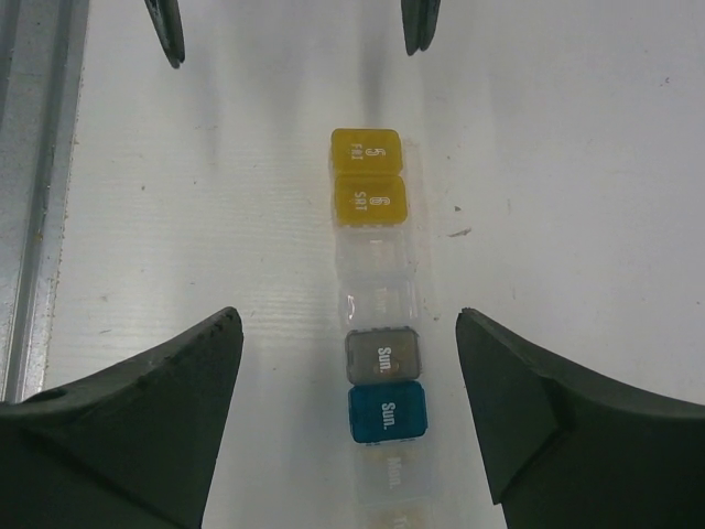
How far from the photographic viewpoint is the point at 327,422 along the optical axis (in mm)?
237

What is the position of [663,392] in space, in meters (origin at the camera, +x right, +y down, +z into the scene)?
(0.198, 0.080, 0.271)

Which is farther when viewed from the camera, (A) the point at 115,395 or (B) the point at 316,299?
(B) the point at 316,299

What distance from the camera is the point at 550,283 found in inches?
10.82

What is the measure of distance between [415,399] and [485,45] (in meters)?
0.250

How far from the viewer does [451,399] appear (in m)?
0.250

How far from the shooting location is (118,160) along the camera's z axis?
0.249m

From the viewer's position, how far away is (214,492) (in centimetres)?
22.1

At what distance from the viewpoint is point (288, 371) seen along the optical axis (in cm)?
23.9

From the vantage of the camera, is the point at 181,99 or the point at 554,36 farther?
the point at 554,36

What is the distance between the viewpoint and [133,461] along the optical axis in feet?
0.253

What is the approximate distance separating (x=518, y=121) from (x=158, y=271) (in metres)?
0.253

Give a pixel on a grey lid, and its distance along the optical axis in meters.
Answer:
(382, 355), 0.226 meters

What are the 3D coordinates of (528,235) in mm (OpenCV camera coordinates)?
(114, -21, 279)

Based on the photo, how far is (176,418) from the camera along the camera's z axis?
0.096m

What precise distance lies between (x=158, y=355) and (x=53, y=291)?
0.177 metres

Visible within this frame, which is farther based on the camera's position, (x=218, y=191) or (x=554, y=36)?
(x=554, y=36)

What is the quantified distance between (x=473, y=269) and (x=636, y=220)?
12.8cm
